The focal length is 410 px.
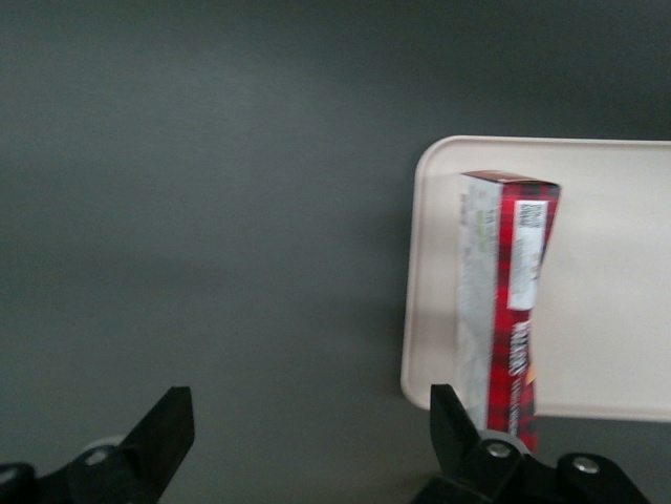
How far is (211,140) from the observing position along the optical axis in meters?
0.364

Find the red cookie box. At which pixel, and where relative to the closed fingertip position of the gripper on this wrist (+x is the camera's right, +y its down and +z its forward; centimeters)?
(503,316), offset (12.9, -1.1, 12.4)

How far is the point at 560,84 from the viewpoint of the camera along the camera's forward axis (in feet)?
1.105

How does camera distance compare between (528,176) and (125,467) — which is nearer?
(125,467)

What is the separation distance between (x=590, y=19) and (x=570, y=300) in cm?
24.0

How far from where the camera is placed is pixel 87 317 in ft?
1.363

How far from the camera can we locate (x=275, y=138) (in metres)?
0.360

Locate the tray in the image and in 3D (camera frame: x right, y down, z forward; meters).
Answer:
[609, 316], at (0.259, 0.056, 0.385)

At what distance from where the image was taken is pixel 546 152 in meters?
0.350

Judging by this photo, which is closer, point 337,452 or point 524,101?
point 524,101

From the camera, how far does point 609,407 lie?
1.344 ft

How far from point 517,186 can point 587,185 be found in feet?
0.441

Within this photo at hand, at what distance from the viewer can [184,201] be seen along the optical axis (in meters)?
0.379

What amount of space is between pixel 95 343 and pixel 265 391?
0.605 feet

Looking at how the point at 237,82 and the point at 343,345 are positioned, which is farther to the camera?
the point at 343,345

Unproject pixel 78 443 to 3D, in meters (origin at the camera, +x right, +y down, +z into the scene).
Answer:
(-0.295, 0.211, 0.458)

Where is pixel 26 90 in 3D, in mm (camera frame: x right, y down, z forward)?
(-278, -148, 361)

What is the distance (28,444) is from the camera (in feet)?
1.515

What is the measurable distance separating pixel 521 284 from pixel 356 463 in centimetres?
28.8
